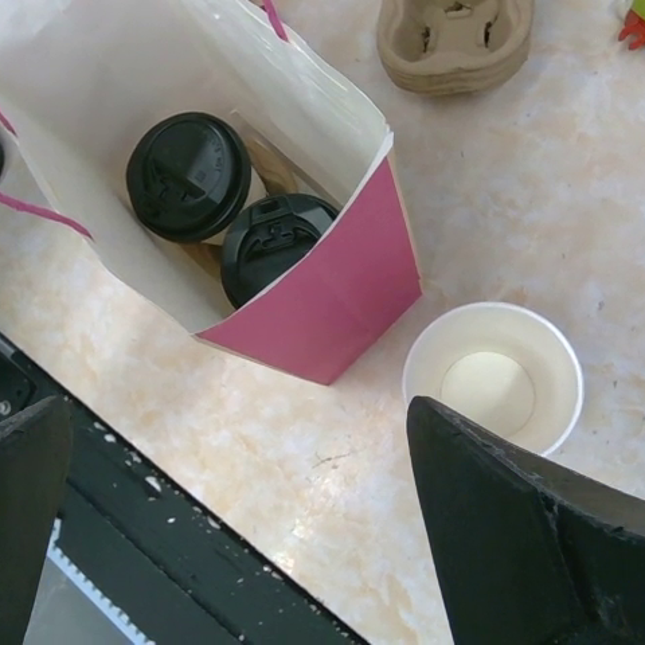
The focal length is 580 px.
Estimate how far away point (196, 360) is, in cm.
52.2
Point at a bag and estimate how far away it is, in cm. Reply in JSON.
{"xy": [101, 66], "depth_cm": 35.6}
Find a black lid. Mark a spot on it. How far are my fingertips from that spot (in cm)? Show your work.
Where the fingertips would meet: at (238, 406), depth ≈ 14.9 cm
Black lid: at (188, 167), depth ≈ 39.0 cm
Ahead = object depth - fingertip depth = 39.0 - 14.9 = 24.1 cm
Right of the fingertips ≈ -4.0 cm
Down from the fingertips ≈ -12.7 cm
Total distance = sqrt(ahead^2 + right^2 + down^2) = sqrt(24.1^2 + (-4.0)^2 + (-12.7)^2) = 27.5 cm
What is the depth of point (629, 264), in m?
0.415
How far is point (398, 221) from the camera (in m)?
0.289
